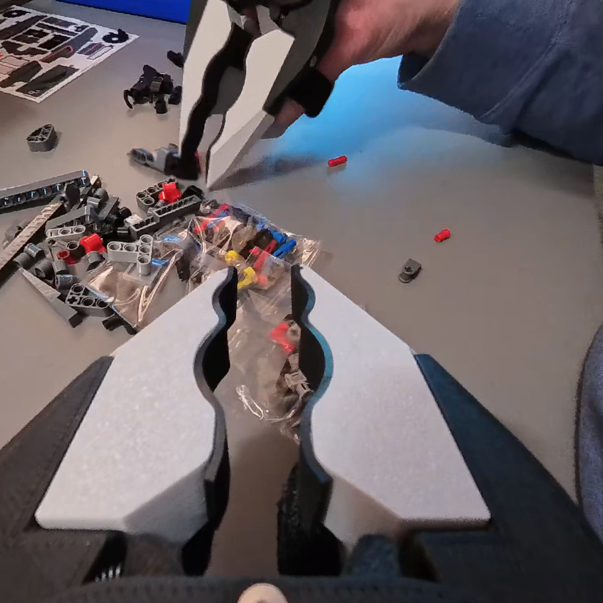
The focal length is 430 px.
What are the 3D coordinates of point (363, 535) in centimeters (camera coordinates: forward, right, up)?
(6.7, 0.9, -3.7)

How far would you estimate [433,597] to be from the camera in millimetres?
51

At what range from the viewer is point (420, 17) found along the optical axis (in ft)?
0.93

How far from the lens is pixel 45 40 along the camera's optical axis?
0.41m

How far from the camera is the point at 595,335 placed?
0.821 ft

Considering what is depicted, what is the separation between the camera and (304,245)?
0.25 metres

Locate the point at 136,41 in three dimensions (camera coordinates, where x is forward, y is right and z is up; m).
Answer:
(0.425, -0.168, 0.258)

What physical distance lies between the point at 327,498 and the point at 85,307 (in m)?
0.19

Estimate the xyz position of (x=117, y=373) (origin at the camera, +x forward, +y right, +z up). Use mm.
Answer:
(86, -39, -15)

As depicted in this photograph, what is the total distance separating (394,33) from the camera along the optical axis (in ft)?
0.93

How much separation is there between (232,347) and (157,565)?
0.536 feet

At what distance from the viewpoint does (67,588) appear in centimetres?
5.1

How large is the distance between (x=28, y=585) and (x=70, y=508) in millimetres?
11

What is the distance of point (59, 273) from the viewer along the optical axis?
22.2cm

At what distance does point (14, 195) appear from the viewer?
25.3cm
